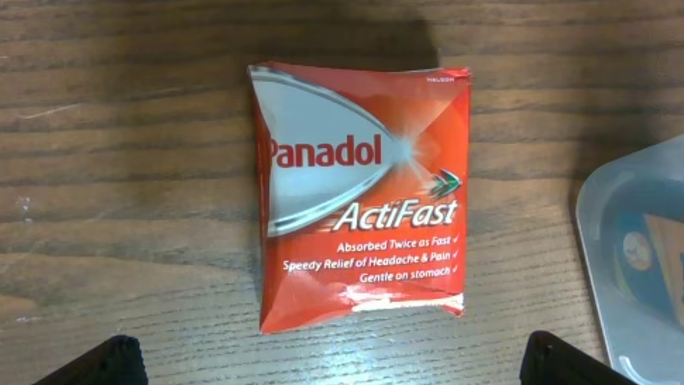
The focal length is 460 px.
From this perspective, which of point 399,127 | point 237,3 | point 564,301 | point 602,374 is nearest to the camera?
point 602,374

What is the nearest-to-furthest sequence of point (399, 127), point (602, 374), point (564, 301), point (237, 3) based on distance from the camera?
point (602, 374) < point (399, 127) < point (237, 3) < point (564, 301)

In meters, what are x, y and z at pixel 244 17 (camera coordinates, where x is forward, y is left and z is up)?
(0.163, 0.035, 0.063)

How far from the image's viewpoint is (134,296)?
169 millimetres

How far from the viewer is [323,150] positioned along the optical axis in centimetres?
13.6

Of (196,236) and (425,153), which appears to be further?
(196,236)

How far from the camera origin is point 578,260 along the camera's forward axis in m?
0.19

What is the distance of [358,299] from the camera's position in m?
0.14

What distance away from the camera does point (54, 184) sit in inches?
6.29

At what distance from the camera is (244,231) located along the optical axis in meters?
0.17

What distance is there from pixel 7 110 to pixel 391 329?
0.16 meters

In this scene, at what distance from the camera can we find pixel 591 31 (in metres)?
0.18

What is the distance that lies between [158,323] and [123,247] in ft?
0.10

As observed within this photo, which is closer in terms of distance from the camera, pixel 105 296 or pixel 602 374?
pixel 602 374

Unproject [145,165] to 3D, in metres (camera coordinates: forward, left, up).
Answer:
(0.164, 0.072, 0.010)

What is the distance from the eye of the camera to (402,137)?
0.463ft

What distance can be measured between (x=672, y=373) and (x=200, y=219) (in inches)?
8.39

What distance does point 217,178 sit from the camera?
0.552 feet

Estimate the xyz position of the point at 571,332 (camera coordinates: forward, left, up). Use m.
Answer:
(0.198, -0.098, -0.060)

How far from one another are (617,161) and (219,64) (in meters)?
0.16

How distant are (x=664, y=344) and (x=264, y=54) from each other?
8.24 inches

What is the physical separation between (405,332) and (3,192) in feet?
0.53

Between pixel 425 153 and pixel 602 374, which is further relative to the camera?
pixel 425 153
